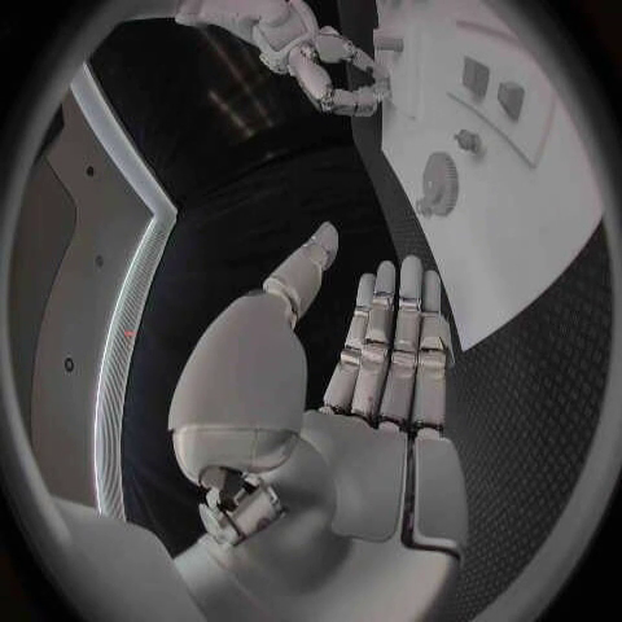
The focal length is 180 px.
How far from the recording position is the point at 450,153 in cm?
12.5

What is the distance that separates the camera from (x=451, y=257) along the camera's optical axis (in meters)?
0.174

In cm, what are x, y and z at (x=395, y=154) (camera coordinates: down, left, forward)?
(-25.5, -16.7, 27.8)

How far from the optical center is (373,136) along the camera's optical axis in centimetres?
38.1

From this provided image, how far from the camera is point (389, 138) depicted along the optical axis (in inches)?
11.09

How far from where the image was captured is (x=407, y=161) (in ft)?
0.776

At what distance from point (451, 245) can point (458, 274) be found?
29 millimetres

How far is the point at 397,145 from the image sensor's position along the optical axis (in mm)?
258

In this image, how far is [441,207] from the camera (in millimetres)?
160

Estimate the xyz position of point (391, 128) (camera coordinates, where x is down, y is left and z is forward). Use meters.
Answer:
(-0.288, -0.155, 0.252)

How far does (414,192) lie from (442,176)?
0.403 feet

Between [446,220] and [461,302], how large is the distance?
0.083m

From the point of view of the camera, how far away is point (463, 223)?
0.453 feet

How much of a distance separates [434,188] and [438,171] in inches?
0.68

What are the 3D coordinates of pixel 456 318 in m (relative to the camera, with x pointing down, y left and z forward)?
(0.007, -0.183, 0.179)

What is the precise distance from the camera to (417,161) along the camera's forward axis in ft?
0.661
